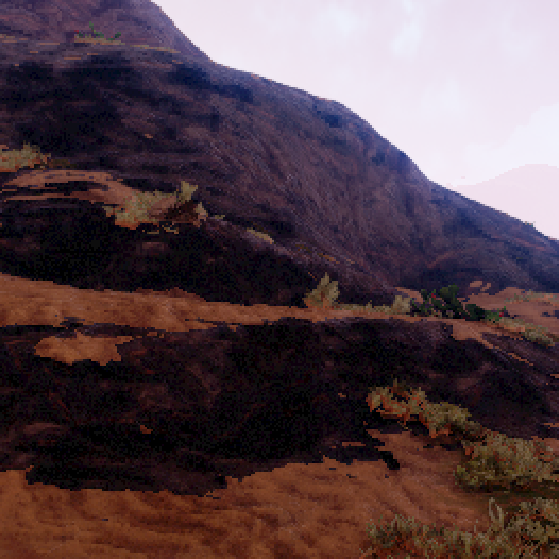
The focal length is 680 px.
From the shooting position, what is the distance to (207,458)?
4924 millimetres

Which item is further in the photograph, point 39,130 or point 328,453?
point 39,130

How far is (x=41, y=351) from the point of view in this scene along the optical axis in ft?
17.2

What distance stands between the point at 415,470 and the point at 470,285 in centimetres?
1405

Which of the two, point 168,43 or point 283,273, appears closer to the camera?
point 283,273

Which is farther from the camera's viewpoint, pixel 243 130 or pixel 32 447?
pixel 243 130

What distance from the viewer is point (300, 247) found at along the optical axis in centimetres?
1286

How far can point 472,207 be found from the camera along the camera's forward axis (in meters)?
23.5

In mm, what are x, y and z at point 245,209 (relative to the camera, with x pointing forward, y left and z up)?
(13552, 599, 1347)

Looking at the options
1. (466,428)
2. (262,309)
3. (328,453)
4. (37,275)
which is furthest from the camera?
(37,275)

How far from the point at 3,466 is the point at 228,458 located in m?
1.50

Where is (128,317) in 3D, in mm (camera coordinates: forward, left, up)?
(6297, 1321, -358)

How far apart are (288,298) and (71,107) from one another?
6984 mm

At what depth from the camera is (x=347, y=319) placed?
739 cm

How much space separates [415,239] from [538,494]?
15780 millimetres

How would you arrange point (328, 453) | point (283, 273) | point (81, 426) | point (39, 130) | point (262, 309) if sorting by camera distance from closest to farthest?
point (81, 426) → point (328, 453) → point (262, 309) → point (283, 273) → point (39, 130)

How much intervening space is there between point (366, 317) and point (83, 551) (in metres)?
4.69

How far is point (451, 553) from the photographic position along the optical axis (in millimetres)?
3760

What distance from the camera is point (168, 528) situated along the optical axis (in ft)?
13.0

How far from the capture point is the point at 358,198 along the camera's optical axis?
1991cm

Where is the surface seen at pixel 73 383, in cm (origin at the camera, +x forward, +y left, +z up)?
(508, 146, -76)

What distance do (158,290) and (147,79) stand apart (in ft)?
31.5

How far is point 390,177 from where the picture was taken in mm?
21907
